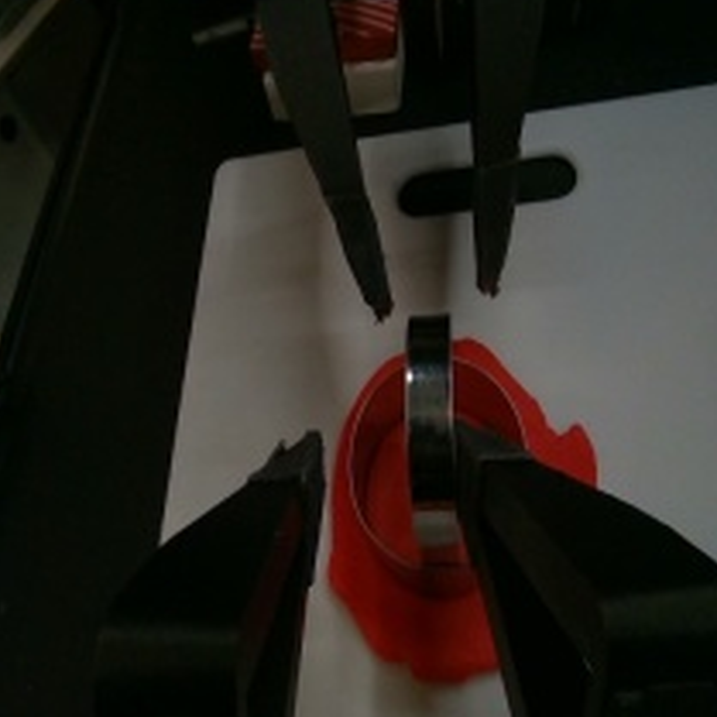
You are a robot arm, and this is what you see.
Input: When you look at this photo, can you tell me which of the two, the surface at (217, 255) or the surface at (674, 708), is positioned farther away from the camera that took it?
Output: surface at (217, 255)
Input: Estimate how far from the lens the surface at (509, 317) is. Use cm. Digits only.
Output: 23.4
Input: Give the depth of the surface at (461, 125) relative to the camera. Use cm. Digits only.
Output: 28.4
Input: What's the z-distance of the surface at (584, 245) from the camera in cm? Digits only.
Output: 24.1
